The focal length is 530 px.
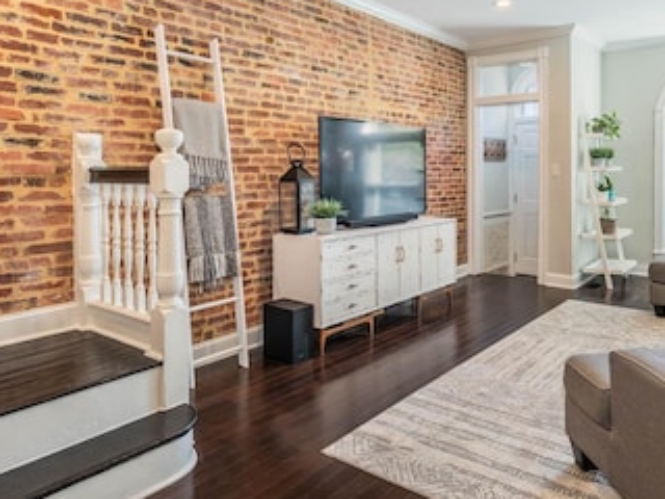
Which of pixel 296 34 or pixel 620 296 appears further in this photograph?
pixel 620 296

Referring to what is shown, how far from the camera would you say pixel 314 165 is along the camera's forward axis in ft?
13.9

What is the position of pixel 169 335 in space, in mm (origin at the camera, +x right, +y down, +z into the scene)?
(-685, 357, 2553)

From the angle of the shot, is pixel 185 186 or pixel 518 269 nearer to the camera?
pixel 185 186

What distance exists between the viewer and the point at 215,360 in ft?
12.3

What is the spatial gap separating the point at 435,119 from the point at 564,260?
203 cm

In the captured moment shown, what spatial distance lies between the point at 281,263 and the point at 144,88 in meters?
1.46

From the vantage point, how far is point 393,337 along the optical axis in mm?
4077

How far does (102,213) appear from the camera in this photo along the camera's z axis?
3.08m

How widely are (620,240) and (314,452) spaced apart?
4.53 meters

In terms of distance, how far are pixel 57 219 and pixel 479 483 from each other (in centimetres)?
245

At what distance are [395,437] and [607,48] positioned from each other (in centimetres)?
527

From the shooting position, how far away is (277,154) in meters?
4.01

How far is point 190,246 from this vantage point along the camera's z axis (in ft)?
11.3

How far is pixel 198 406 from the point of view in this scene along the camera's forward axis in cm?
311

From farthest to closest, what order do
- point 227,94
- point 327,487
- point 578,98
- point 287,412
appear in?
point 578,98 > point 227,94 > point 287,412 > point 327,487

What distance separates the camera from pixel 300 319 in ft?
11.9

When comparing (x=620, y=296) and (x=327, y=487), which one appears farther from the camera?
(x=620, y=296)

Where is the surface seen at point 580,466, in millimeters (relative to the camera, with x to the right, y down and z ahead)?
(1044, 894, 2184)

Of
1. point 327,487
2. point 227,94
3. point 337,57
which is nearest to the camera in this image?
point 327,487

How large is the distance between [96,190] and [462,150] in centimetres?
402

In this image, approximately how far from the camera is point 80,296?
3.15m

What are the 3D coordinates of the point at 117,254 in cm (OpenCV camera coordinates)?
(-107, 0, 299)
